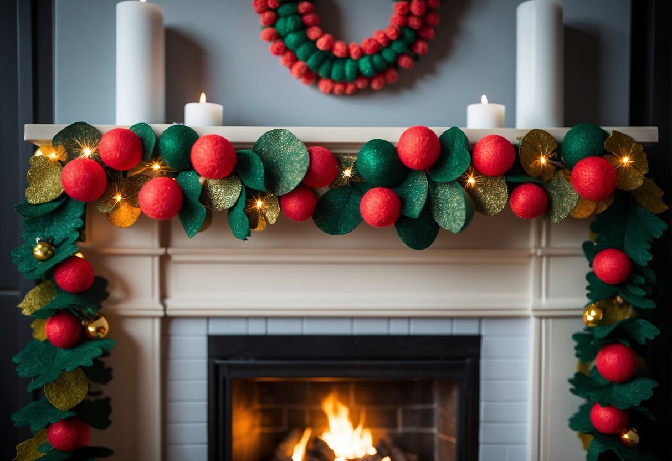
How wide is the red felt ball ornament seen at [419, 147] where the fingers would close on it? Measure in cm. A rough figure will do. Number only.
9

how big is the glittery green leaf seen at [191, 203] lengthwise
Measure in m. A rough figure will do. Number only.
0.13

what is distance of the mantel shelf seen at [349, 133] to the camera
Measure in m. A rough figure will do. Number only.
1.26

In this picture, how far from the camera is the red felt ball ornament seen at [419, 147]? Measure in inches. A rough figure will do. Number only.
47

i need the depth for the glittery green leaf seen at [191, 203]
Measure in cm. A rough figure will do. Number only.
122

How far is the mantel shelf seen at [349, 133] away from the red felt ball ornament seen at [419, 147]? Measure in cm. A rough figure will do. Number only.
15

